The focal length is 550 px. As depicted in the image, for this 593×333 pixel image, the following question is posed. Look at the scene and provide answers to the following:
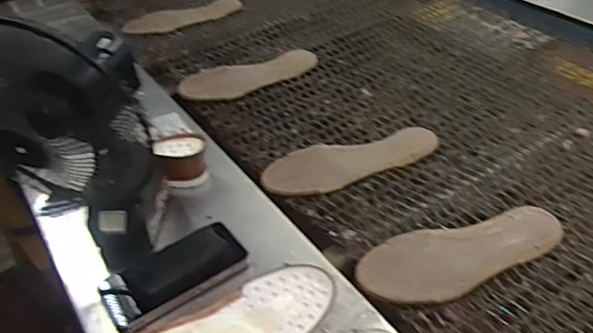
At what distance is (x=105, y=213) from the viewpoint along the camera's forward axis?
2.044 feet

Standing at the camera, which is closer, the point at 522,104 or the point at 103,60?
the point at 103,60

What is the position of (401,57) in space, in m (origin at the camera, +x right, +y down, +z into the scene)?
(0.201, -0.208, 1.052)

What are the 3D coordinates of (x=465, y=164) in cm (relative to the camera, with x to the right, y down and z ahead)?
(24.2, -0.3, 78.9)

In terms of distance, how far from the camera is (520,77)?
967mm

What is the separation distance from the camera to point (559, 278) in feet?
2.083

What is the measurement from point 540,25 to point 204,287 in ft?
2.941

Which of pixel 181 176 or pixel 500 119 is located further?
pixel 500 119

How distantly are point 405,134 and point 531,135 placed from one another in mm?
189

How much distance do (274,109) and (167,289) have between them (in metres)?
0.448

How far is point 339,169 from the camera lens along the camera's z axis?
78.0 centimetres

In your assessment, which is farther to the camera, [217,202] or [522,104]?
[522,104]

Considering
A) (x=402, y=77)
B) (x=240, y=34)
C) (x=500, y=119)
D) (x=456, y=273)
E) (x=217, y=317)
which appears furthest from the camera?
(x=240, y=34)

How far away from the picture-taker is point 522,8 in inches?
46.67

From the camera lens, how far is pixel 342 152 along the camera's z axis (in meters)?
0.813

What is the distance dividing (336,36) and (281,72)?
0.611 ft

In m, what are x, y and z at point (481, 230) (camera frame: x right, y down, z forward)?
(0.226, 0.079, 0.670)

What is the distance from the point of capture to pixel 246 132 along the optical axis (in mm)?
912

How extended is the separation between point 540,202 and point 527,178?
45 millimetres

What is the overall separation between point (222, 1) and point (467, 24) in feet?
1.754

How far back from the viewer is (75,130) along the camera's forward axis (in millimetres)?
594

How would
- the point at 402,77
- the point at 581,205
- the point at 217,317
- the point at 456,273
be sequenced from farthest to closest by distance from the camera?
1. the point at 402,77
2. the point at 581,205
3. the point at 456,273
4. the point at 217,317

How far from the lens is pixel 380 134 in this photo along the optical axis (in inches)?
34.77
